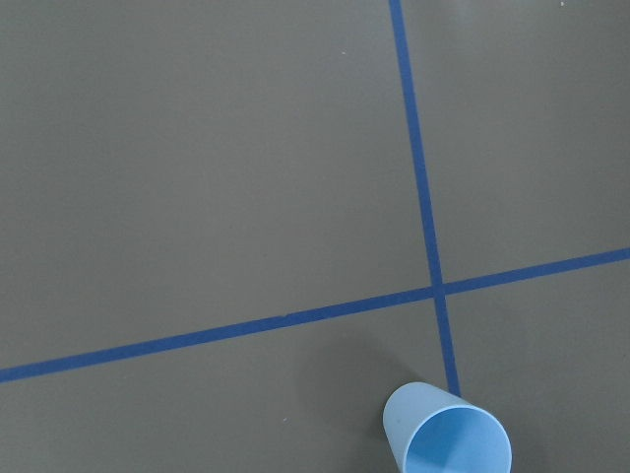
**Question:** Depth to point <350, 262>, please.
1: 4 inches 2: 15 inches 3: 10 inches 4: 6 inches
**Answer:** 2

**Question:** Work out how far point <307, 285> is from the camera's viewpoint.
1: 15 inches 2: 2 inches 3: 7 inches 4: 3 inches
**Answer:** 1

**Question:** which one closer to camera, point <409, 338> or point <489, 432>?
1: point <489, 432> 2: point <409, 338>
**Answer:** 1

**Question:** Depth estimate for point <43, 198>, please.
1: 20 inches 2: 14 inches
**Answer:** 2

